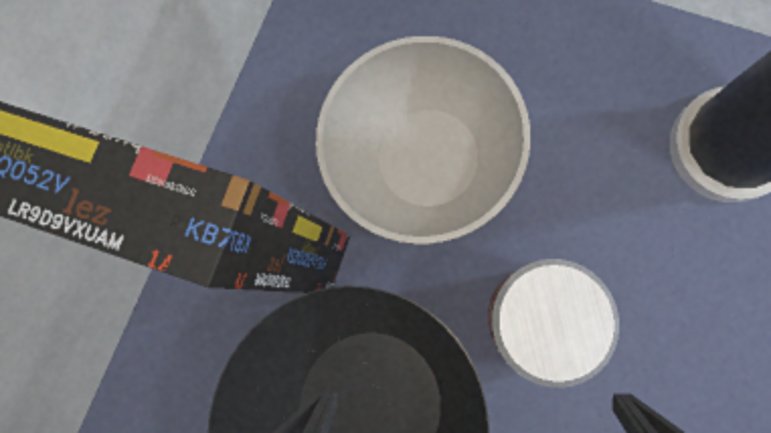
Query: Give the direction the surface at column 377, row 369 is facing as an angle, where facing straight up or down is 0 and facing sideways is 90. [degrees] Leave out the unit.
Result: 0
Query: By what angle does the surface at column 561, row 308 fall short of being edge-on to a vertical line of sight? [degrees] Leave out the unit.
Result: 90
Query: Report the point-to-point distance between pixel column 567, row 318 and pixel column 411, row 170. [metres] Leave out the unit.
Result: 0.185
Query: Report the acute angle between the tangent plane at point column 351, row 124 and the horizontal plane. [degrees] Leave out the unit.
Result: 62
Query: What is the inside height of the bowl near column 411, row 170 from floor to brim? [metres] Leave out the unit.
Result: 0.062
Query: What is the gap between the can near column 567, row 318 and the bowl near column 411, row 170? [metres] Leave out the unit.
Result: 0.038
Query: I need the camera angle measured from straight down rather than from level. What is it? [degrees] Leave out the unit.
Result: 12
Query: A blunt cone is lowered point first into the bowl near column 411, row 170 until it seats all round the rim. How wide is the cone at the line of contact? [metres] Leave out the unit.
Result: 0.142
